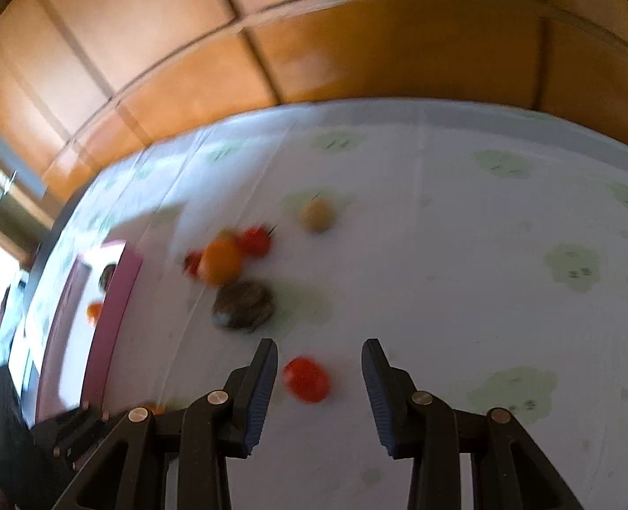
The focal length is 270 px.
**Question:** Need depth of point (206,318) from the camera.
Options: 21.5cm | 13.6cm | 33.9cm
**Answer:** 21.5cm

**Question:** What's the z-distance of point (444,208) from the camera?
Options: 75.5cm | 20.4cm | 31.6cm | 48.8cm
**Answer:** 20.4cm

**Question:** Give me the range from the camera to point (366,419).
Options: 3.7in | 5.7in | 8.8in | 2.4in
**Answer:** 5.7in

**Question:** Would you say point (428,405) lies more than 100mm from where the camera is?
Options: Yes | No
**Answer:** No

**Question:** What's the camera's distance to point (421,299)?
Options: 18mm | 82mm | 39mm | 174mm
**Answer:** 174mm

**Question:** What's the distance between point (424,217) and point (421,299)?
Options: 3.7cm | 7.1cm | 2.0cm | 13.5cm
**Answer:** 7.1cm

